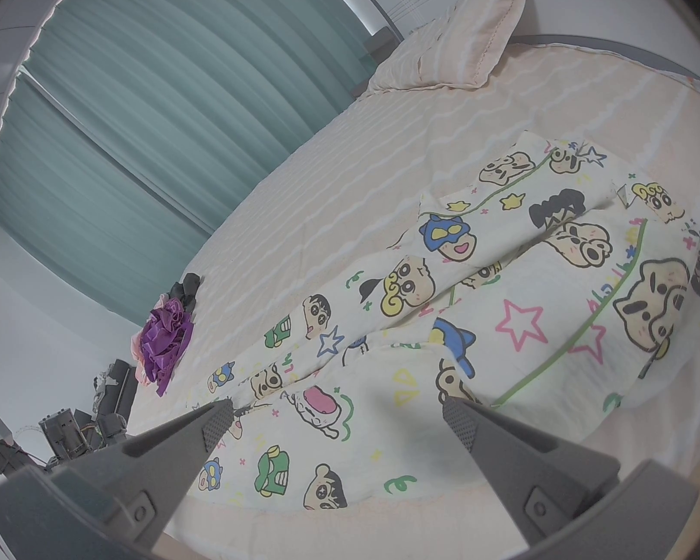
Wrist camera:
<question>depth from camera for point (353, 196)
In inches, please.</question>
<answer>approximately 13.4 in</answer>
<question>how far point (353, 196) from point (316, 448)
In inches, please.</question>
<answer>approximately 12.9 in</answer>
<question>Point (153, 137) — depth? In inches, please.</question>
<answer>approximately 38.4 in</answer>
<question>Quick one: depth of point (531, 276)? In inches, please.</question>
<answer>approximately 4.0 in</answer>
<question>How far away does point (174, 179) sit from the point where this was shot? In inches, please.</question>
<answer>approximately 47.1 in</answer>
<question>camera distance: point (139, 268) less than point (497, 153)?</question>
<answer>nope</answer>
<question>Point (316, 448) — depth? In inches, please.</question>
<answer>approximately 5.4 in</answer>
